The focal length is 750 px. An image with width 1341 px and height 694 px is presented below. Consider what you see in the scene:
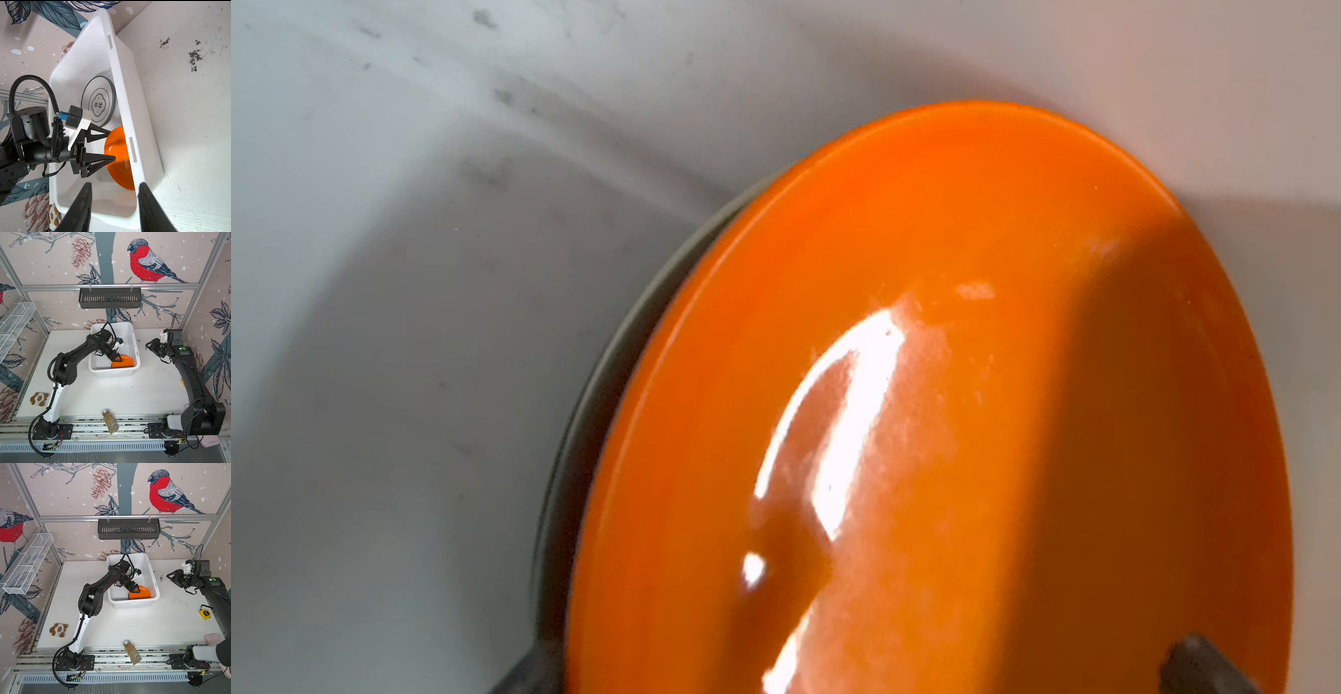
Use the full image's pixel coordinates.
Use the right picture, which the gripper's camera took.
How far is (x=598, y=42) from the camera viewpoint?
0.492 feet

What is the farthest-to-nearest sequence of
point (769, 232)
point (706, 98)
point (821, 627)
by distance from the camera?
point (706, 98), point (821, 627), point (769, 232)

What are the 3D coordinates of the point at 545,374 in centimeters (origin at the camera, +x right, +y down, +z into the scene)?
(-4.4, 0.4, 15.0)

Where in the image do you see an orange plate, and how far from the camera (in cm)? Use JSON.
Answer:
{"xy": [937, 491], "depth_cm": 14.2}

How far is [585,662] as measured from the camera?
0.10m

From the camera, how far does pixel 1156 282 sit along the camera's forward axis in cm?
14.1

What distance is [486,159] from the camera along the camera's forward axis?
0.476ft

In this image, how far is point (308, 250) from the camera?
13.8 cm

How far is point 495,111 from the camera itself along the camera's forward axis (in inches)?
5.72

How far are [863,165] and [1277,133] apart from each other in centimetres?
7.3

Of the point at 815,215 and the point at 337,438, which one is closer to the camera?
the point at 815,215

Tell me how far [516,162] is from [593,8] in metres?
0.03

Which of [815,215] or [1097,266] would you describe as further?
[1097,266]

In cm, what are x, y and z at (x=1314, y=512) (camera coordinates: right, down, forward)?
(11.9, 3.4, 16.3)

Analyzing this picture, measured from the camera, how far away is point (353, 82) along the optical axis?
0.14 metres

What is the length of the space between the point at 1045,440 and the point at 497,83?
0.406 ft

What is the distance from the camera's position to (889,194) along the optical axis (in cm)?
12.1
